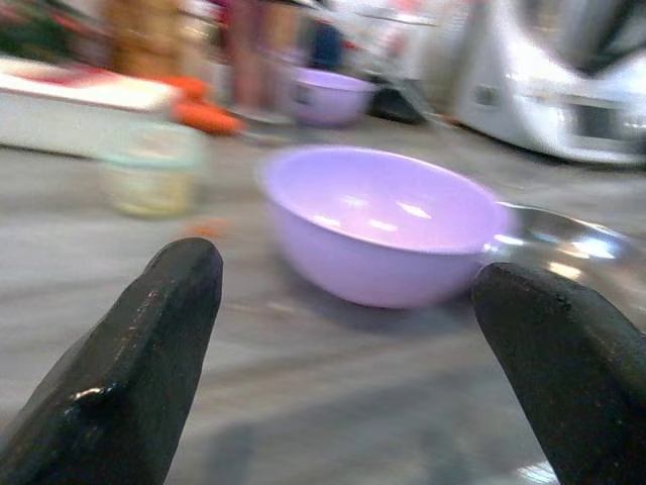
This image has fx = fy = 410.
[INFO] estimated depth of the spot at (558, 96) (centimeters): 59.6
[INFO] lens-to-spot at (31, 373) distance (centimeters): 16.3
[INFO] the spot at (456, 209) or the spot at (261, 299) in front: spot at (261, 299)
[INFO] the spot at (487, 327)-the spot at (240, 130) closer to camera: spot at (487, 327)
[INFO] estimated depth of the spot at (424, 445) (centimeters): 16.3
[INFO] direct distance the spot at (558, 96)–the spot at (456, 209) (centimeters): 46.1
[INFO] straight-line distance the spot at (487, 327) to the spot at (31, 373) (centimeters): 17.2
